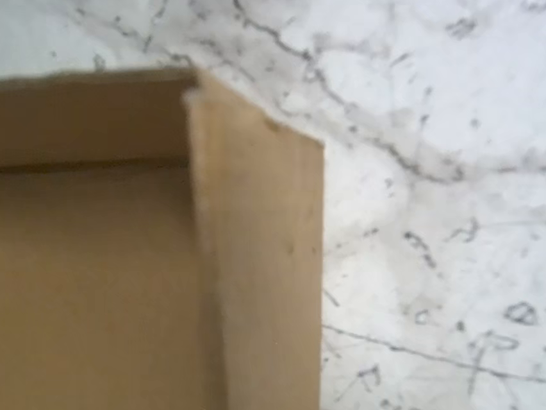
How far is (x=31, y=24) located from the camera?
0.115m

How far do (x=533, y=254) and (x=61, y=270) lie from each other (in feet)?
0.343

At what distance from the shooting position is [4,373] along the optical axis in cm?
11.4

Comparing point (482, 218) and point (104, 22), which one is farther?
point (104, 22)

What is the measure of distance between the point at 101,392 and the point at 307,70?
0.087 m

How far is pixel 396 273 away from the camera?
89 mm

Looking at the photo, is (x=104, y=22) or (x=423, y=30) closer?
(x=423, y=30)

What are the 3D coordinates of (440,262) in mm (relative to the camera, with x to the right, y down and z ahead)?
(34, 11, 86)

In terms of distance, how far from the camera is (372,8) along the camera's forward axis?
0.298 ft

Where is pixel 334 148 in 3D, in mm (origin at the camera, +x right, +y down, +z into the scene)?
(13, -10, 93)

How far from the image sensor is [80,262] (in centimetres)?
10.3

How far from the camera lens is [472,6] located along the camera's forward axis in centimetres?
8.6

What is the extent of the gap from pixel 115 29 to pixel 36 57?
0.024 meters

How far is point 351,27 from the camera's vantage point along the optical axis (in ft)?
0.302

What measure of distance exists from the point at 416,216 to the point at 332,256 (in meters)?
0.019

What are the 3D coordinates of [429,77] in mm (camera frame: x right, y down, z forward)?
(30, -22, 88)

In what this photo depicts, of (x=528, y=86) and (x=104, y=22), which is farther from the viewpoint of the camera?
(x=104, y=22)

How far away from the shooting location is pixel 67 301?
4.13 inches

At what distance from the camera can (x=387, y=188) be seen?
0.294ft

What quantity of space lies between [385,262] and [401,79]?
0.034 meters

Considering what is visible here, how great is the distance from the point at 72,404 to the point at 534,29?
0.421 ft
